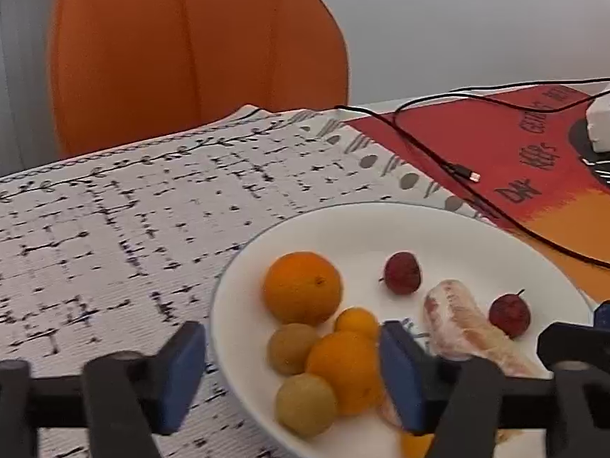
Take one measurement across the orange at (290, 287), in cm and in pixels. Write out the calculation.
Physical size: about 4.2 cm
Endpoints: (262, 285), (342, 291)
Size in the image = sqrt((342 - 262)^2 + (291 - 285)^2) = 80 px
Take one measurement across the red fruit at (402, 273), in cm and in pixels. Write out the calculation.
Physical size: about 2.6 cm
Endpoints: (402, 252), (402, 295)
Size in the image = 295 - 252 = 43 px
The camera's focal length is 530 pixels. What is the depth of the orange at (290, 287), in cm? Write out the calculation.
Distance from the camera = focal length * physical size / size in the image = 530 * 4.2 / 80 = 27.8 cm
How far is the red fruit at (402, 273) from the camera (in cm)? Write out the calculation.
Distance from the camera = focal length * physical size / size in the image = 530 * 2.6 / 43 = 32.0 cm
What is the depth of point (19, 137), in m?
1.504
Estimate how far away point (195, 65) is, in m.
0.769
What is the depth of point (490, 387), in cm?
8.5
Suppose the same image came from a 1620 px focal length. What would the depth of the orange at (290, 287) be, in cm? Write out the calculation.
Distance from the camera = focal length * physical size / size in the image = 1620 * 4.2 / 80 = 85.0 cm
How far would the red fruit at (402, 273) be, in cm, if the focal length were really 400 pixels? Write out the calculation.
Distance from the camera = focal length * physical size / size in the image = 400 * 2.6 / 43 = 24.2 cm
